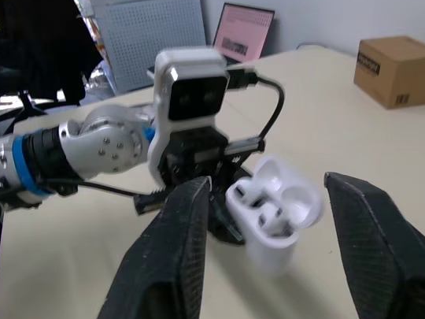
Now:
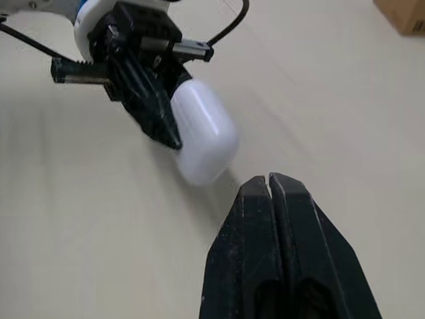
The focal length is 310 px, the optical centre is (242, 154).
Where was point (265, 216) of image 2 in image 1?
on the gripper
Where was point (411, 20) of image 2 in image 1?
[392, 96]
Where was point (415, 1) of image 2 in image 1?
[392, 81]
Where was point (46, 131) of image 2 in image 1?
[89, 256]
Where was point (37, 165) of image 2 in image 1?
[86, 294]
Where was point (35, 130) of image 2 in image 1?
[79, 256]
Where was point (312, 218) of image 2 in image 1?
on the gripper
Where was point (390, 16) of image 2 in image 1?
[372, 93]
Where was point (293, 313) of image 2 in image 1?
on the gripper
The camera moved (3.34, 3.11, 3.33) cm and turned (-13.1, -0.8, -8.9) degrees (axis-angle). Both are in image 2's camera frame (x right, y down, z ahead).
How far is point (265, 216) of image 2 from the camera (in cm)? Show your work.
In image 1: it moves with the camera, so can't triangulate
Estimated depth ≈ 7.0 cm
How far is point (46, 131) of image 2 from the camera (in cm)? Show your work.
In image 1: (89, 256)
Lens distortion: small
Corrected for the turn = (89, 256) rotated by (13.1, 0.8, 8.9) degrees = (92, 159)
Parallax in x = 92 - 46 = 46 px
Pixels from centre = 92 - 242 = -150 px
Depth = (focal length × move right - pixels from centre × move ahead) / parallax = (310 × 3.34 - (-150) × 3.33) / 46 = (1035.4 - (-499.5)) / 46 = 1534.9 / 46 = 33.4 cm
